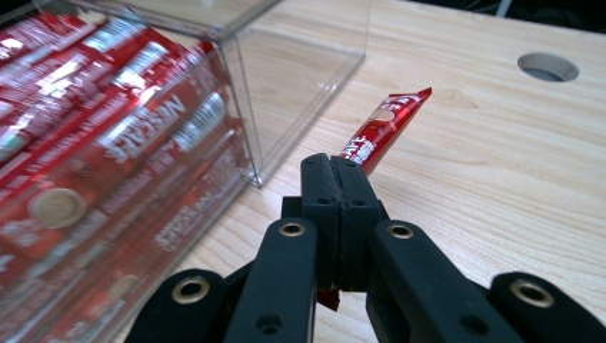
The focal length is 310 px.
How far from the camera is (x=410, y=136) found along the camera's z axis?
239 millimetres

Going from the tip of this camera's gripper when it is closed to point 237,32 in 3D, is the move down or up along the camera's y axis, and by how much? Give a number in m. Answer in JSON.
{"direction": "up", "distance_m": 0.069}

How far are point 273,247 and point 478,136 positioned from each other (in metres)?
0.224

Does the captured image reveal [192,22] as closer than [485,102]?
Yes

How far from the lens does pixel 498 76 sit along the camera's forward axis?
0.282 m

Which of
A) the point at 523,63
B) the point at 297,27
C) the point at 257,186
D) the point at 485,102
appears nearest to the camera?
the point at 297,27

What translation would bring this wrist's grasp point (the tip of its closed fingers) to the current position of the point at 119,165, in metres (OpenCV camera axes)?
(-0.081, -0.009, 0.010)

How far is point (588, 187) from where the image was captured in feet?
0.662

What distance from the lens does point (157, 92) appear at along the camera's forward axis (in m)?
0.133

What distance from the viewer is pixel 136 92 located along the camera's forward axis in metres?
0.133

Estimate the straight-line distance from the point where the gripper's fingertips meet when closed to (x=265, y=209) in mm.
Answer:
100

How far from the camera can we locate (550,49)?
30.6 cm

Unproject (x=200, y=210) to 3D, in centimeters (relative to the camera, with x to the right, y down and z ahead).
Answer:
(-5.9, 2.3, 17.9)

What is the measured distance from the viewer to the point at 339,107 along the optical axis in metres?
0.265

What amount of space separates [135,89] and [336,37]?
157 millimetres

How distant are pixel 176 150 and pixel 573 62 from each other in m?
0.358

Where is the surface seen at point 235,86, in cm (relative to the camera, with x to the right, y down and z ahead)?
(-3.3, -4.1, 15.2)

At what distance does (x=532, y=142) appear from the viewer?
9.02 inches

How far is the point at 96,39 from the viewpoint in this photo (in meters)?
0.146

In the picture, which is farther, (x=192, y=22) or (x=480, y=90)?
(x=480, y=90)

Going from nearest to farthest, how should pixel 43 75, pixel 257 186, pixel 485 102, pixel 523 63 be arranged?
1. pixel 43 75
2. pixel 257 186
3. pixel 485 102
4. pixel 523 63

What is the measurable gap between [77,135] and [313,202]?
0.097 meters

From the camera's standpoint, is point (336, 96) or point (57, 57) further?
point (336, 96)

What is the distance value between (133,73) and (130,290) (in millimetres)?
107

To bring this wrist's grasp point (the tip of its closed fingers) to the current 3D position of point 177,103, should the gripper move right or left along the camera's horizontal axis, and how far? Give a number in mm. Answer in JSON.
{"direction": "left", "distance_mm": 65}

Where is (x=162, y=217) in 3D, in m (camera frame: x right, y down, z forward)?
(-0.070, 0.023, 0.154)
